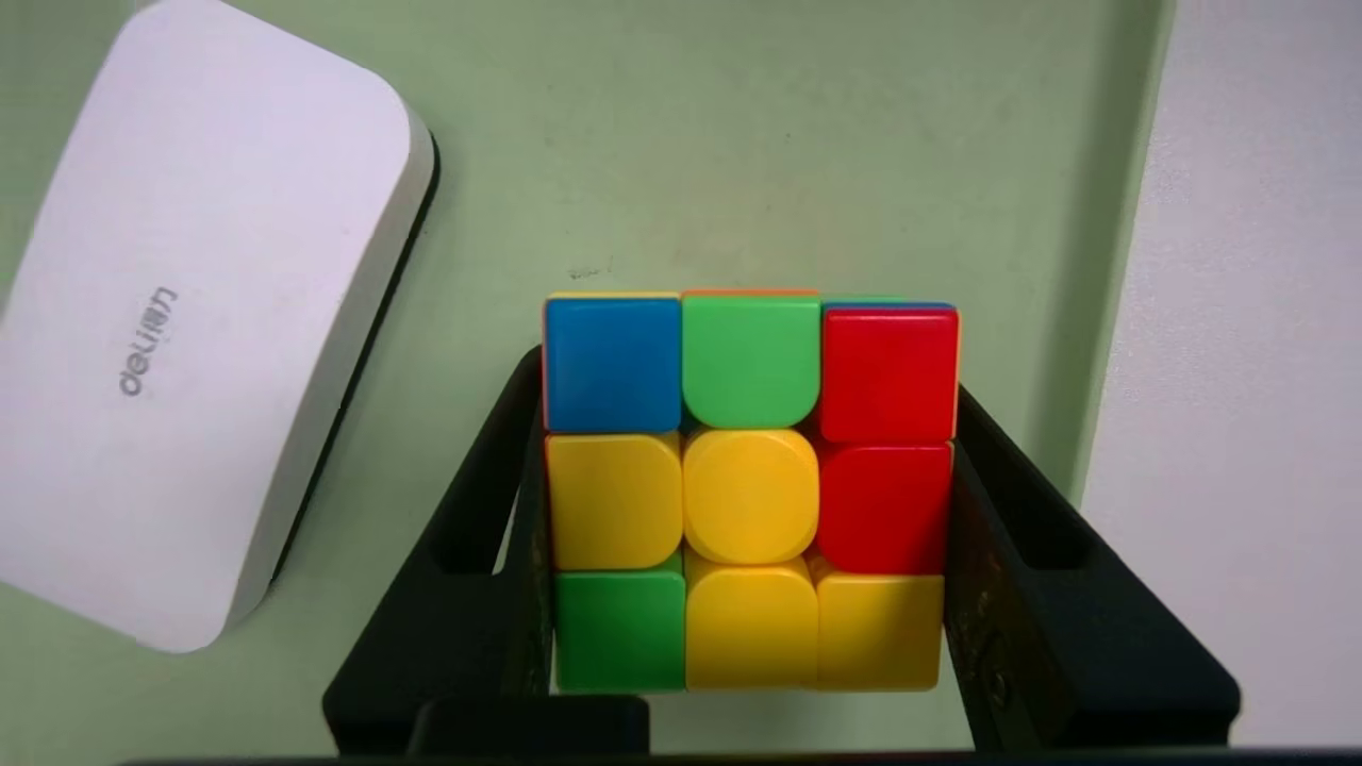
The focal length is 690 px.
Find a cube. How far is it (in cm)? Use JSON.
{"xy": [750, 488], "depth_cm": 10.0}
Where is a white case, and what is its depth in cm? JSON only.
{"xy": [192, 362], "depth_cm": 13.1}
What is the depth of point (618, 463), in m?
0.099
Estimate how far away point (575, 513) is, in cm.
10.1
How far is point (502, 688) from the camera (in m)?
0.067
